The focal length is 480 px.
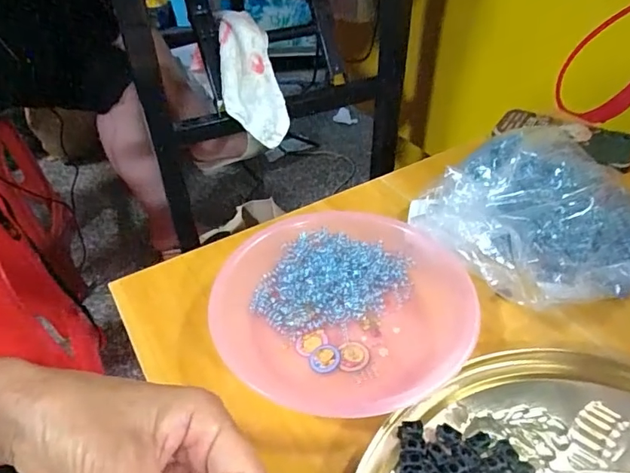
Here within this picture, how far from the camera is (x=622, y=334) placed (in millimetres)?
398

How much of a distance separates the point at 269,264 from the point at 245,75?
31.9 cm

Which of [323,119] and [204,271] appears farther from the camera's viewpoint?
[323,119]

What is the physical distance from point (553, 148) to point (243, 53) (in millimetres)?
386

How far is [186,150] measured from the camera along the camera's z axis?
116.5 centimetres

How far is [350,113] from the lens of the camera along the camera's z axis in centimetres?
167.5

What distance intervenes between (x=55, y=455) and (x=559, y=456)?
27.7 centimetres

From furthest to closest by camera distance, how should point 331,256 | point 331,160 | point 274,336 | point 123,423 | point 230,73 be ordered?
point 331,160
point 230,73
point 331,256
point 274,336
point 123,423

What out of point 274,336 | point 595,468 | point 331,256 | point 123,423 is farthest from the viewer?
point 331,256

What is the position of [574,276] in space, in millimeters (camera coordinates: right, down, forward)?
(214, 33, 393)

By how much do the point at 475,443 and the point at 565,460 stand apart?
5.4cm

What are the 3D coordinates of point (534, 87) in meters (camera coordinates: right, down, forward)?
(0.390, -0.264, 0.846)

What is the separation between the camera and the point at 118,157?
3.290 feet

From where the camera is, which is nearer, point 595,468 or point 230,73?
point 595,468

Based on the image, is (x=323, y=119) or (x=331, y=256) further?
(x=323, y=119)

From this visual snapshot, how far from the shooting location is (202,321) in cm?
37.6

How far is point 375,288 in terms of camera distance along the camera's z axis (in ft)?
1.288

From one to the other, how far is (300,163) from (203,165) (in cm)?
37.1

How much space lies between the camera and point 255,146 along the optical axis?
3.986 feet

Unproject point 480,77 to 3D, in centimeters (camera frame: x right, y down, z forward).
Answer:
(29.8, -28.6, 85.9)

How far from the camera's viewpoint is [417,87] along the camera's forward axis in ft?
2.982

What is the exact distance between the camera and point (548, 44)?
2.554 ft

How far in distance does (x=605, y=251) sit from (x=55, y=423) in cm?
40.6
